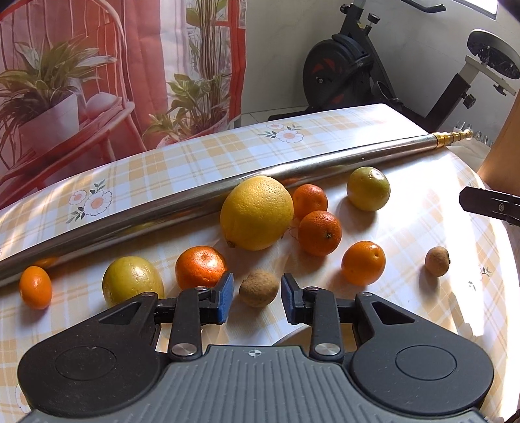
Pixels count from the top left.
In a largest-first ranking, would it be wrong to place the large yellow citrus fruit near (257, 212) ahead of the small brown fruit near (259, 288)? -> no
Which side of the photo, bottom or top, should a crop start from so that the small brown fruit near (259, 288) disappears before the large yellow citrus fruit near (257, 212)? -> bottom
